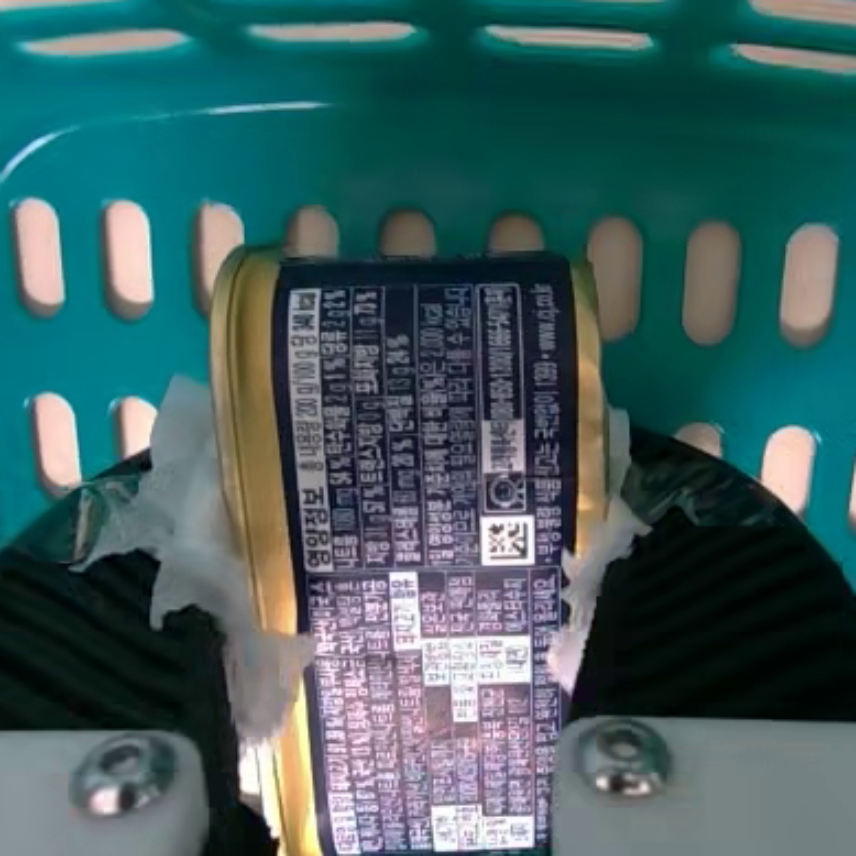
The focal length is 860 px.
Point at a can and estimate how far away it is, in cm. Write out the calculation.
Location: (423, 566)
Endpoints: (399, 260), (441, 850)
Apparent span = √((441 − 399)² + (850 − 260)²) = 591 px
Real span ≈ 8.2 cm
Distance from the camera = focal length × real span / apparent span = 860 × 8.2 / 591 = 11.9 cm
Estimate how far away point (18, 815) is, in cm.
6.4
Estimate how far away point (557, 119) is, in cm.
14.9
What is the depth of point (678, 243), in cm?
15.4
